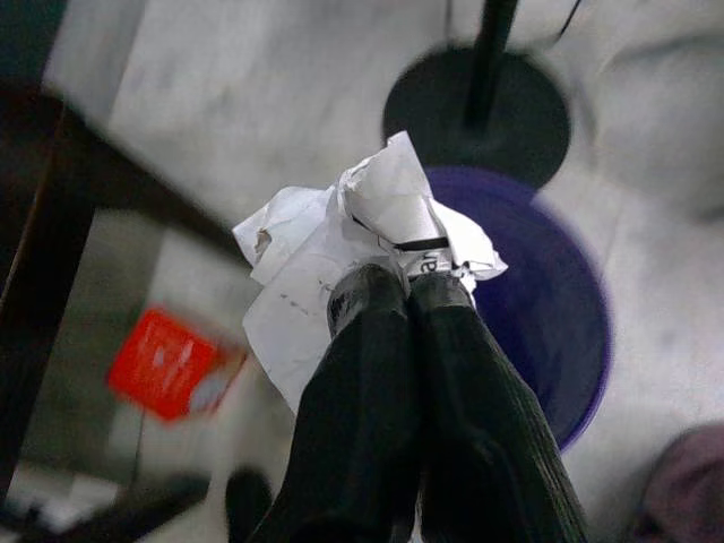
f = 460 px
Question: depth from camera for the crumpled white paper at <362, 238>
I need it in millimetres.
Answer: About 105 mm.

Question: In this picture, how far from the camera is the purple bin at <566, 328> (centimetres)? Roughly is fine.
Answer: About 43 cm.

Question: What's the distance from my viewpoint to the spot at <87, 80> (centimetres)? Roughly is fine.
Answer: About 84 cm.

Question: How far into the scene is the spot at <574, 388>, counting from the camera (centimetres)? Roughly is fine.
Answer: About 40 cm.

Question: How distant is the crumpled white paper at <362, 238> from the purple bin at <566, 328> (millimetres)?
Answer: About 380 mm.

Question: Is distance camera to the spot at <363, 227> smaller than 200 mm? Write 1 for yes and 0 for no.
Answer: 1

